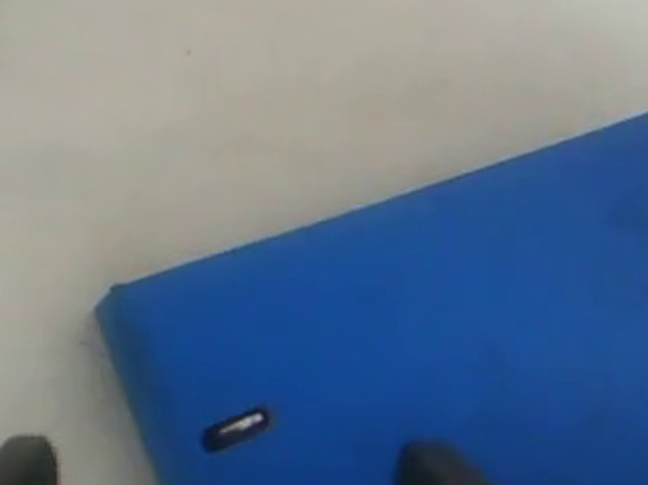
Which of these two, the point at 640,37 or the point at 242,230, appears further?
the point at 640,37

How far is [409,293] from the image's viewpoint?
0.662ft

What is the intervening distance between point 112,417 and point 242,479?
31 mm

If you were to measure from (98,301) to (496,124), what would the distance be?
0.117 metres

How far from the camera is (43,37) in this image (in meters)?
0.207

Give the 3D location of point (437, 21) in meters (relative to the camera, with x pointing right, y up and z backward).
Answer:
(0.029, 0.056, -0.261)

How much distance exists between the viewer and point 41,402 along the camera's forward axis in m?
0.185

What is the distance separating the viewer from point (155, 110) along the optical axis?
0.706ft

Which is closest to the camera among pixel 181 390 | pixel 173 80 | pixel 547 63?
pixel 181 390

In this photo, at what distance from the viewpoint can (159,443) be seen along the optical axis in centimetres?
18.5

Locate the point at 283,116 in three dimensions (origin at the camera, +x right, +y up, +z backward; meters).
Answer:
(-0.009, 0.029, -0.230)

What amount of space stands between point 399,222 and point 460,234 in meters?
0.014

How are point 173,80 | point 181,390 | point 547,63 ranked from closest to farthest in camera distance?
point 181,390
point 173,80
point 547,63

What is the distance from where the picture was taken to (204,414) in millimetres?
179

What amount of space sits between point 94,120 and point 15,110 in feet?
0.054

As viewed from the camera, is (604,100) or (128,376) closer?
(128,376)

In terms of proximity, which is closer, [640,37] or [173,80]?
[173,80]

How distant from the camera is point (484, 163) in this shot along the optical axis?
25.5 centimetres

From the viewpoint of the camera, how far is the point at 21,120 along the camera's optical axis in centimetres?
20.0

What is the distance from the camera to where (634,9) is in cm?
29.8

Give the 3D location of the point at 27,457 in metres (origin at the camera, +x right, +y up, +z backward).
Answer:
(-0.032, -0.023, -0.106)

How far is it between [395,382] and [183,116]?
7.4cm

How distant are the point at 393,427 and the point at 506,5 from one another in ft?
0.436
